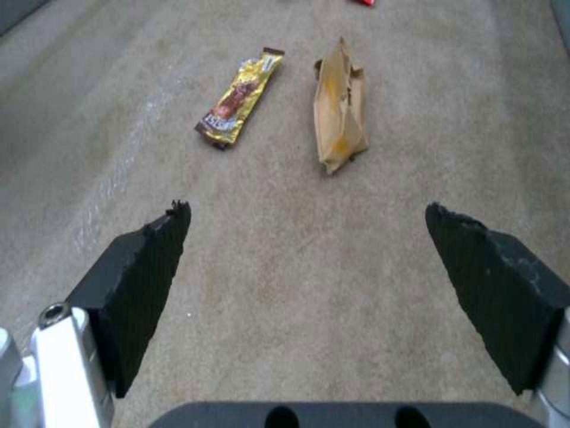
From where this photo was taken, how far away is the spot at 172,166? 476 mm.
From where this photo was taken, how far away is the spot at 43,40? 700 mm.
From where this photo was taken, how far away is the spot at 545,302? 72 mm.
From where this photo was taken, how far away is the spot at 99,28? 715 mm.
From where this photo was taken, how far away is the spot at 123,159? 490 mm.
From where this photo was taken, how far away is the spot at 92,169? 484 mm.
